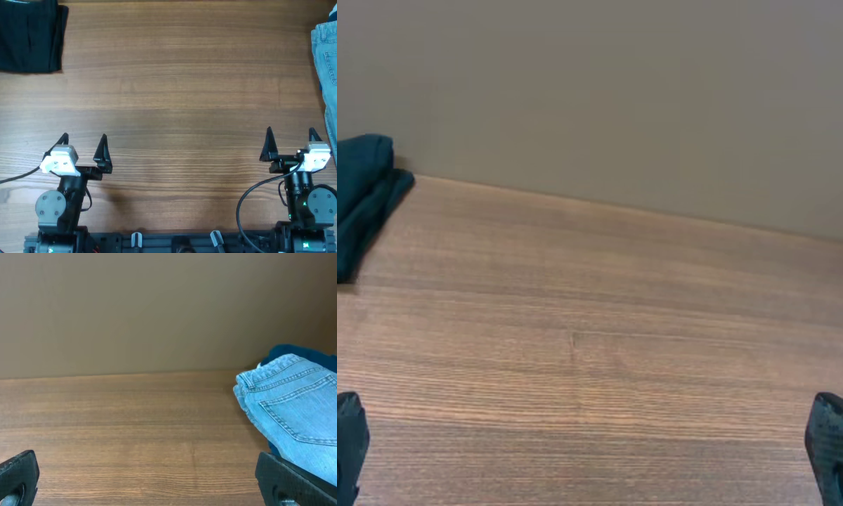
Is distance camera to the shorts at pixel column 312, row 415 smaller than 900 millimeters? yes
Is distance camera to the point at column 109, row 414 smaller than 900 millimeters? yes
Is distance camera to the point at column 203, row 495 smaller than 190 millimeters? no
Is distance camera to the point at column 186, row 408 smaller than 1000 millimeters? yes
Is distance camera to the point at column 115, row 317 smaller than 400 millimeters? no
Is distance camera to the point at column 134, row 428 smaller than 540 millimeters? yes
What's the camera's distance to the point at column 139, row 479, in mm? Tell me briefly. It's about 313 millimeters away.
